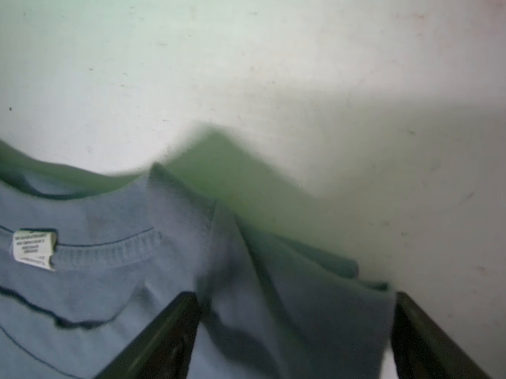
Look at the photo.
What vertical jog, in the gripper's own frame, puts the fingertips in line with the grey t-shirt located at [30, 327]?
45 millimeters down
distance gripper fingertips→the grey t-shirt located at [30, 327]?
146 millimeters
